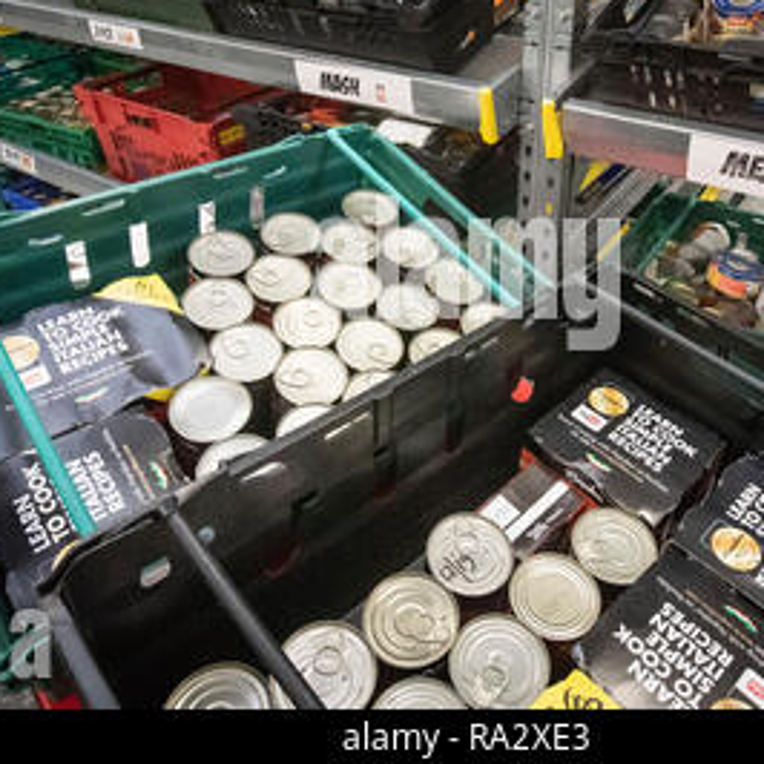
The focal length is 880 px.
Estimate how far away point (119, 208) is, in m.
0.90
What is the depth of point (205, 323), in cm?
87.9
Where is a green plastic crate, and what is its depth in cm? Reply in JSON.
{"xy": [41, 277], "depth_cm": 88.8}
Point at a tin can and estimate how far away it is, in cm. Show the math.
Pixel: (331, 664)
Endpoints: (285, 650), (374, 682)
Size in pixels = √((374 − 285)² + (682 − 650)²) = 95 px
Physical size ≈ 6.7 cm
Depth = focal length × physical size / size in pixels = 880 × 6.7 / 95 = 62.1 cm
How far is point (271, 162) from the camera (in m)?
1.01
